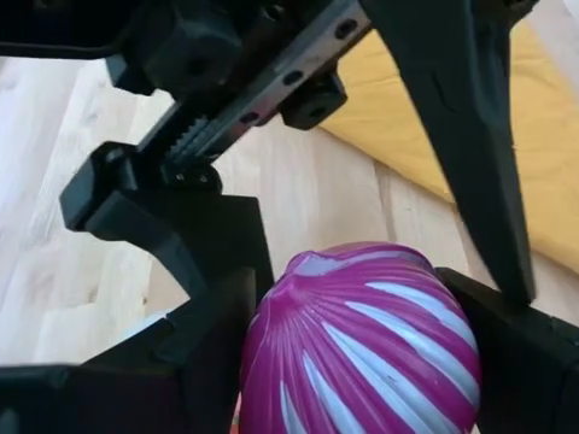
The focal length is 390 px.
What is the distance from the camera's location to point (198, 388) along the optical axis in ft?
0.22

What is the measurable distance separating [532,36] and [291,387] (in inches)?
14.33

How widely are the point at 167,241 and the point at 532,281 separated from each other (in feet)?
0.34

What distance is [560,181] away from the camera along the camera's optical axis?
0.806 feet

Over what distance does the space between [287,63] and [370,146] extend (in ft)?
0.65

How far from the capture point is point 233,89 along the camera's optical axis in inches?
4.85

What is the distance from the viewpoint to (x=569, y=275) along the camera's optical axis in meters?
0.22

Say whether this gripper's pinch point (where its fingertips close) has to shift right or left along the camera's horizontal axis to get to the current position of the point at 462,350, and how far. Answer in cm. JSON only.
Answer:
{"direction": "right", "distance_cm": 1.7}

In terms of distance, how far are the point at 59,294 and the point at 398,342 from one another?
1.103 feet

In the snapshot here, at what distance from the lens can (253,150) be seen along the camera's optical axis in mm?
348

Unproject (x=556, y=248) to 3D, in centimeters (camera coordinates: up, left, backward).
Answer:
(-1.9, -15.7, -21.8)

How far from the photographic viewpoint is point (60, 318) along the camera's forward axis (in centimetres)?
31.8

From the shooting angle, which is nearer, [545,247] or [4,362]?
[545,247]

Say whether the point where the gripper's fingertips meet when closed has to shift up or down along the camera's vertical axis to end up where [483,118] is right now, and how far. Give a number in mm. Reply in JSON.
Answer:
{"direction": "up", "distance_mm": 39}

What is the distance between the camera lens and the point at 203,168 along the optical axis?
0.485ft

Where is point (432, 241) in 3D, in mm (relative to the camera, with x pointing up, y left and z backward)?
(-17, -97, -258)

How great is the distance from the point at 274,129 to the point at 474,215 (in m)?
0.29

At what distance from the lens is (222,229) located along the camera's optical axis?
0.453 ft

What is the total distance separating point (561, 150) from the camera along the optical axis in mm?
258

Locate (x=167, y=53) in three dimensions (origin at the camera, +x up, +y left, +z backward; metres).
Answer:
(0.043, 0.032, -0.105)

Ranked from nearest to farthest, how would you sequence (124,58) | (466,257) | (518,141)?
(124,58) < (466,257) < (518,141)

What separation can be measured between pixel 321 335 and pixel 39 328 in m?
0.33

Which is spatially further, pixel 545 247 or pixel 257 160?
pixel 257 160

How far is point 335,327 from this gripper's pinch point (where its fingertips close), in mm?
34

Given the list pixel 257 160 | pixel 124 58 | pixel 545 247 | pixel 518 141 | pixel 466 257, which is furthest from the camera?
pixel 257 160

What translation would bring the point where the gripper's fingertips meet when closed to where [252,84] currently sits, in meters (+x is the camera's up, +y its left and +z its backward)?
(0.061, 0.028, -0.012)

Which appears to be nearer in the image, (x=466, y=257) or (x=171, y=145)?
(x=171, y=145)
